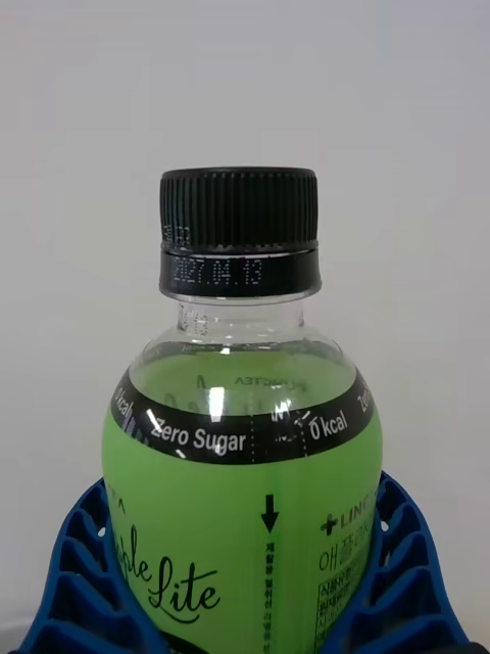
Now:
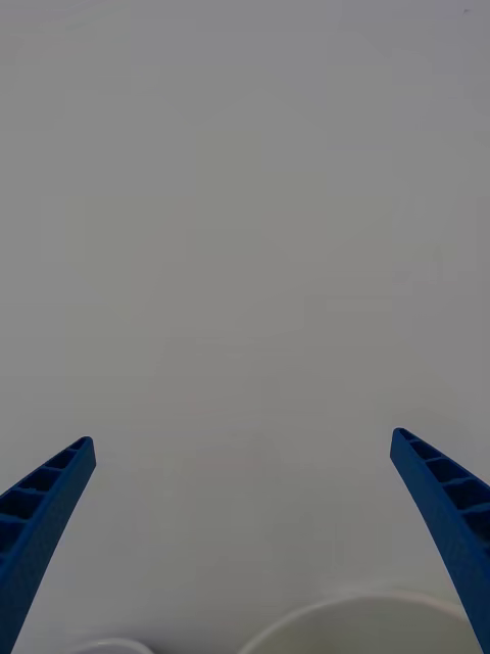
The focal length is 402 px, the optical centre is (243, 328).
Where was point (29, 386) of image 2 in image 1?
out of view
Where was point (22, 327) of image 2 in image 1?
out of view
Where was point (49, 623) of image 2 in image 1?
out of view
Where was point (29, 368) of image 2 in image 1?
out of view
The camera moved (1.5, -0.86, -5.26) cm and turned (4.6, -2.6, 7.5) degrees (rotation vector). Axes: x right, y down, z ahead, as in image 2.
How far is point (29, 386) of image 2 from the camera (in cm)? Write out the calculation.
In image 1: out of view, so can't triangulate
Estimated depth ≈ 29.7 cm
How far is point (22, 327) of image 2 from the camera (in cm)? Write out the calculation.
In image 1: out of view, so can't triangulate
Estimated depth ≈ 29.0 cm
